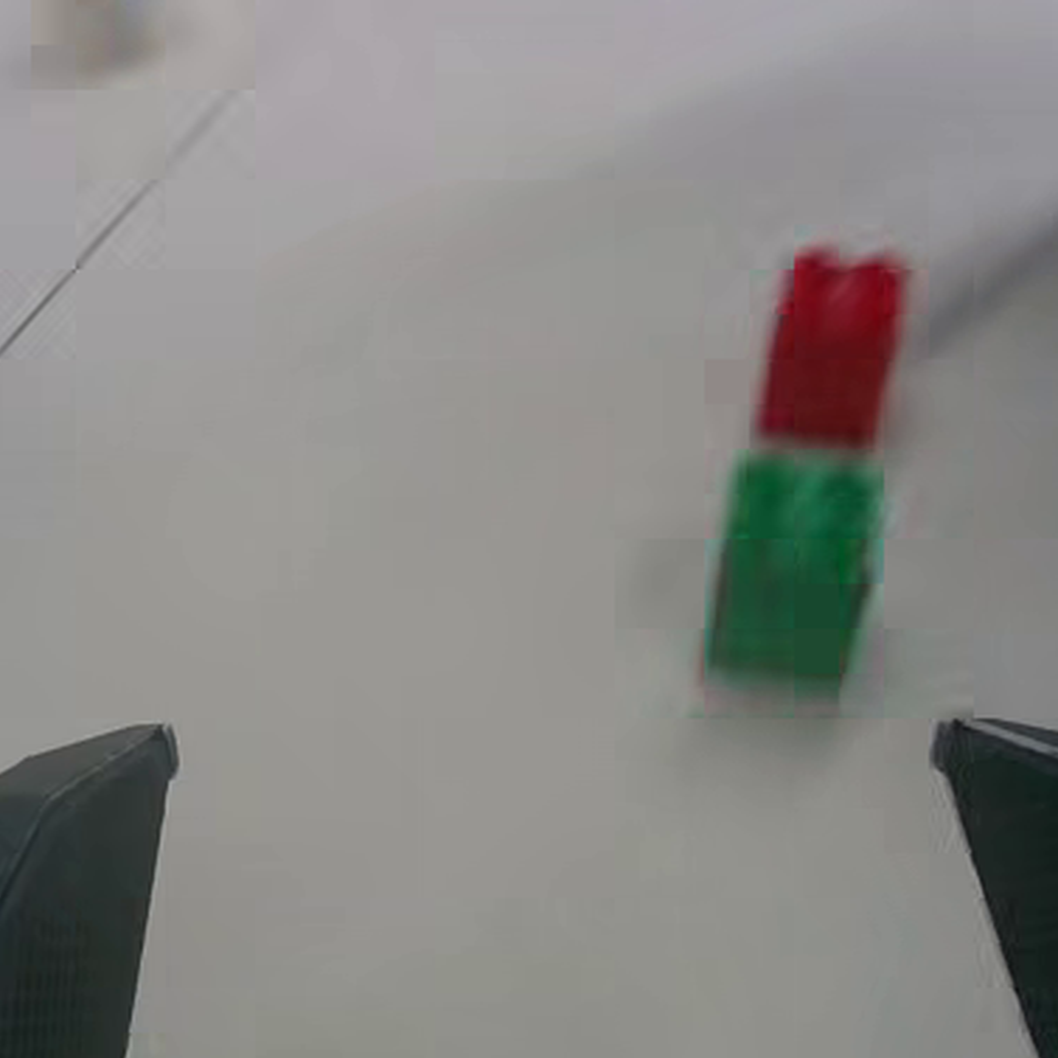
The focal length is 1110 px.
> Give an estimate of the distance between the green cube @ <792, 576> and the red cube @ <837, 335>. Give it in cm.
8.2 centimetres
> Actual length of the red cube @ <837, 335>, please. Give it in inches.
1.8 inches
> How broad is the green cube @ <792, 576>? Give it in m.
0.030 metres
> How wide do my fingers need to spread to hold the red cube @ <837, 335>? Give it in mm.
29 millimetres
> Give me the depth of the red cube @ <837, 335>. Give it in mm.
269 millimetres
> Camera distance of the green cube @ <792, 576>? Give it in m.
0.224 metres
